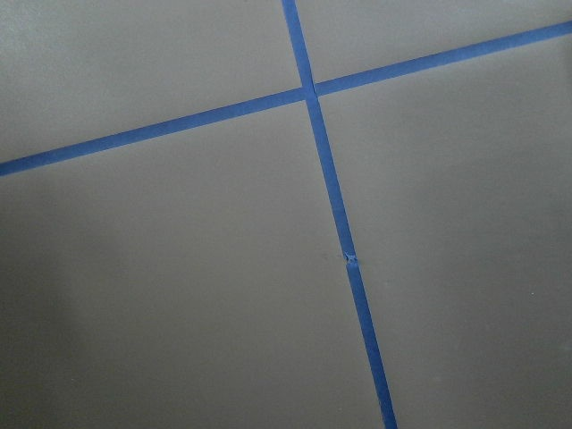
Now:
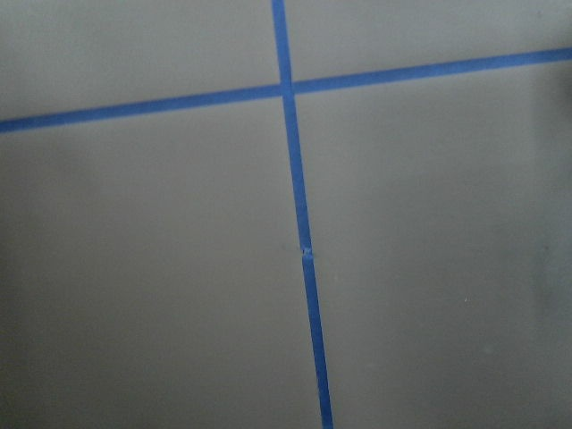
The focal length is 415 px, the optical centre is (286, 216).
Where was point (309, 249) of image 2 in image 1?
[353, 256]
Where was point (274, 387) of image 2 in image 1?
[333, 416]
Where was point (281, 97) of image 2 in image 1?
[304, 101]
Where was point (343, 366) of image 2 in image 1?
[406, 384]
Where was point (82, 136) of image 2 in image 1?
[105, 165]
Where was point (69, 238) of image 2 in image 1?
[98, 273]
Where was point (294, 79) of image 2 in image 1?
[316, 81]
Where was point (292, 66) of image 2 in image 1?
[313, 68]
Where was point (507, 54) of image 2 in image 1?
[532, 28]
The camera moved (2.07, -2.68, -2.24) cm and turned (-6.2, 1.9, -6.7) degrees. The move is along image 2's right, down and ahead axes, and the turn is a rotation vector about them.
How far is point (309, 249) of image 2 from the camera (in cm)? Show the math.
Same point in image 1: (353, 256)
Lens distortion: small
With the camera's turn undone = (353, 256) rotated by (6.2, -1.9, 6.7) degrees = (336, 218)
Shift in y = 218 - 249 = -31 px
Pixels from centre = 218 - 216 = 2 px
Depth = (focal length · move down - pixels from centre · move ahead) / shift = (415 · (-2.68) - 2 · (-2.24)) / (-31) = (-1112.2 - (-4.48)) / (-31) = -1107.72 / (-31) = 35.7 cm
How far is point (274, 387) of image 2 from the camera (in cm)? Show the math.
Same point in image 1: (333, 416)
Lens distortion: small
With the camera's turn undone = (333, 416) rotated by (6.2, -1.9, 6.7) degrees = (297, 366)
Shift in x = 297 - 274 = 23 px
Pixels from centre = 297 - 286 = 11 px
Depth = (focal length · move right - pixels from centre · move ahead) / shift = (415 · 2.07 - 11 · (-2.24)) / 23 = (859.05 - (-24.64)) / 23 = 883.69 / 23 = 38.4 cm
